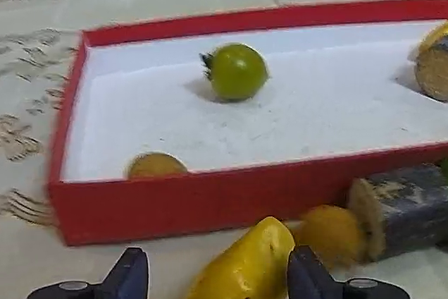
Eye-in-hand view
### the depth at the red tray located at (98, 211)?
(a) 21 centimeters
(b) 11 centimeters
(a)

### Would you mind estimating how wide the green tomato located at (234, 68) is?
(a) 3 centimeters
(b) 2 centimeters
(a)

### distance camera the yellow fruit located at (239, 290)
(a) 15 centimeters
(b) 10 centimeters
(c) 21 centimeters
(a)

